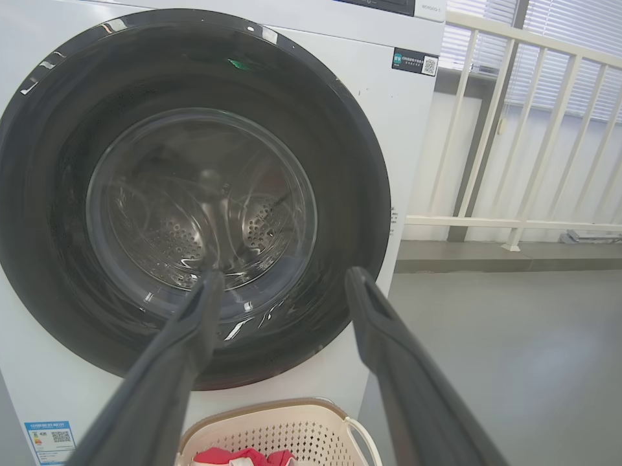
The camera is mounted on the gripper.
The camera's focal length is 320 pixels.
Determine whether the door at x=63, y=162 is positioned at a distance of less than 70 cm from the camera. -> Yep.
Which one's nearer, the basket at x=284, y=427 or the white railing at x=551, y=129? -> The closer one is the basket.
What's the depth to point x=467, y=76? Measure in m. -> The camera is 1.510 m from point x=467, y=76.
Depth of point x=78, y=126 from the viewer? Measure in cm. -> I'd say 33.3 cm.
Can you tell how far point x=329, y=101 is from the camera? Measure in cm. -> Looks like 37.3 cm.
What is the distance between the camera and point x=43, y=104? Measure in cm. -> Somewhere near 30.8 cm.
